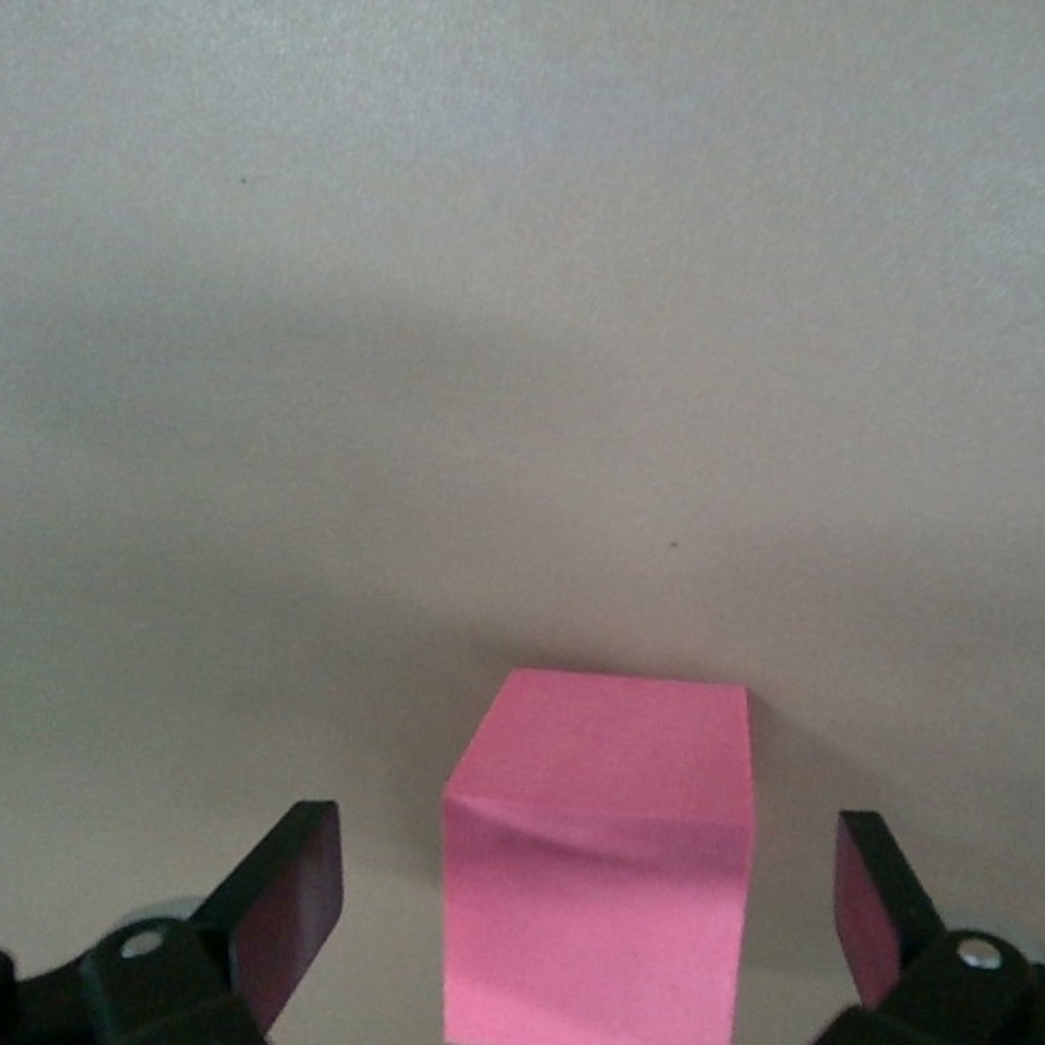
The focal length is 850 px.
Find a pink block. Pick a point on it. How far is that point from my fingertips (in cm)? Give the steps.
Where the fingertips would meet: at (589, 850), depth: about 16.4 cm
Pink block: at (599, 789), depth: about 16.2 cm
Ahead = object depth - fingertip depth = 16.2 - 16.4 = -0.2 cm
Right of the fingertips: about 0.2 cm
Down from the fingertips: about -1.3 cm
Straight-line distance = sqrt(ahead^2 + right^2 + down^2) = sqrt((-0.2)^2 + 0.2^2 + (-1.3)^2) = 1.3 cm
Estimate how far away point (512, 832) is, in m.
0.156
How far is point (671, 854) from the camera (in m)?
0.155
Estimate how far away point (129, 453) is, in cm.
20.5
